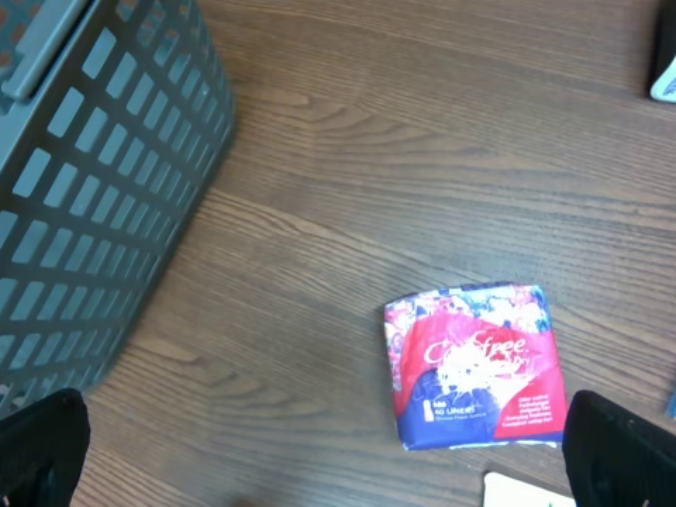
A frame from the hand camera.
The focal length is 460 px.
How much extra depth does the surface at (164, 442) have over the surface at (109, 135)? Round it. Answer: 16 centimeters
